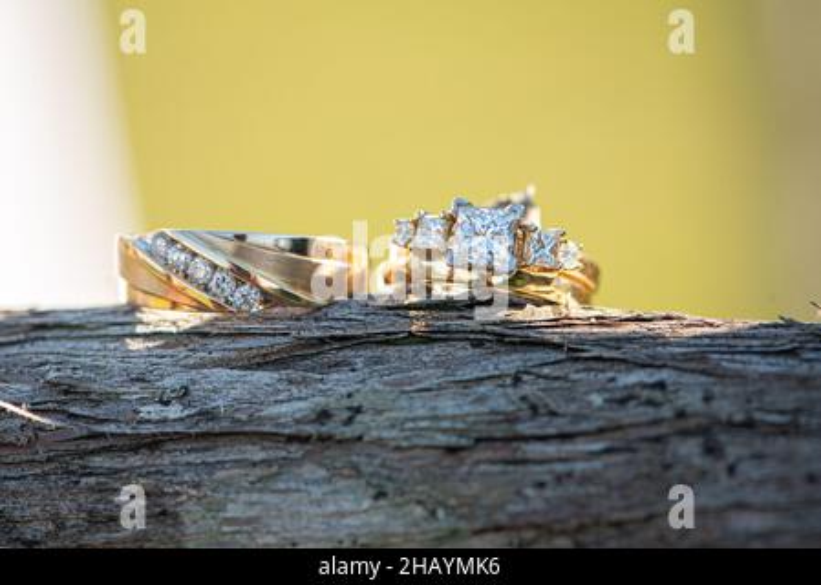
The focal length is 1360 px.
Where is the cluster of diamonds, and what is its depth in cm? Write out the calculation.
Location: (489, 240)
Endpoints: (395, 225), (580, 253)
Size in pixels = √((580 - 395)² + (253 - 225)²) = 187 px
Real size ≈ 1.6 cm
Distance = focal length × real size / size in pixels = 1360 × 1.6 / 187 = 11.6 cm
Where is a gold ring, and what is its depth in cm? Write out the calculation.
Location: (233, 269)
Endpoints: (119, 269), (351, 271)
Size in pixels = √((351 - 119)² + (271 - 269)²) = 232 px
Real size ≈ 2.1 cm
Distance = focal length × real size / size in pixels = 1360 × 2.1 / 232 = 12.3 cm
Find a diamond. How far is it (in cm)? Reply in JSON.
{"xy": [485, 238], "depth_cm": 11.9}
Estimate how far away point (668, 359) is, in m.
0.10
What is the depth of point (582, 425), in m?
0.10
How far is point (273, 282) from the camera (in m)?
0.12
